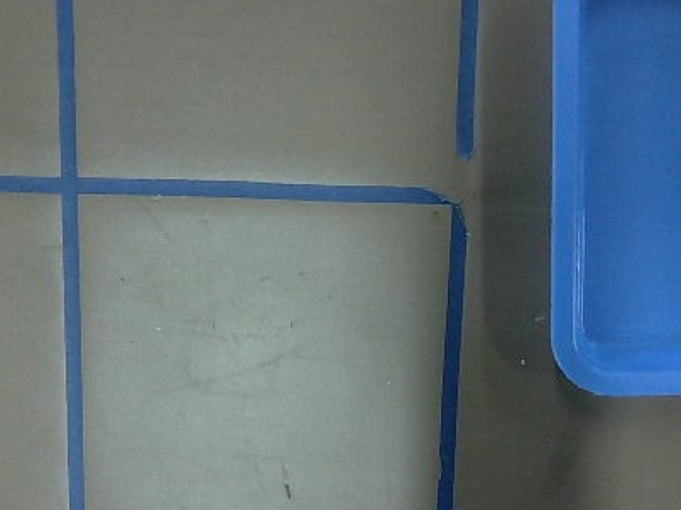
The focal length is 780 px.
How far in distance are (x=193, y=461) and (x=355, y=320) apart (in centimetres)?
14.3

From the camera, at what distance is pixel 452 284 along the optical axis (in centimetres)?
48.7

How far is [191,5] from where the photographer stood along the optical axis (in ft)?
1.559

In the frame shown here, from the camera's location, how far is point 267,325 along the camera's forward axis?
497 millimetres

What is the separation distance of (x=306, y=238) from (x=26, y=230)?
0.176 m

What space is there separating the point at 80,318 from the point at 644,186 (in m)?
0.361

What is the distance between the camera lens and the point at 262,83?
1.570ft

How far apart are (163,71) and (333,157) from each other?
115 mm

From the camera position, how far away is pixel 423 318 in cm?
49.1

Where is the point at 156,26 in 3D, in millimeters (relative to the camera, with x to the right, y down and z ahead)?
(-110, -137, 478)

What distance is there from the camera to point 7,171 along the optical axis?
1.623 feet

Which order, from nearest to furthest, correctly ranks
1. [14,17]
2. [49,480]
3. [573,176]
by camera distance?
[573,176] < [14,17] < [49,480]

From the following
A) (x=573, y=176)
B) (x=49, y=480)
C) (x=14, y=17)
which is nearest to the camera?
(x=573, y=176)

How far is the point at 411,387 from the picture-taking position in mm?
497

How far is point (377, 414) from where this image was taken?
1.641 feet

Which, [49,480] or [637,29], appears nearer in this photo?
[637,29]

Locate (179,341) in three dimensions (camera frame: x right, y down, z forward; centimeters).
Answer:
(-10.2, 5.6, 50.2)

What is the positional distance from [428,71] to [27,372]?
317 millimetres

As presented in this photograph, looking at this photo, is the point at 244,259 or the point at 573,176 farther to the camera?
the point at 244,259

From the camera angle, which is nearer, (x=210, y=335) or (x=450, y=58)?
(x=450, y=58)

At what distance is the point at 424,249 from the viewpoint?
48.5cm

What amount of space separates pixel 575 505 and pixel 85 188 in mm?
372

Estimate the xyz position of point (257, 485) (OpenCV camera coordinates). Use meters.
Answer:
(-0.054, 0.151, 0.511)
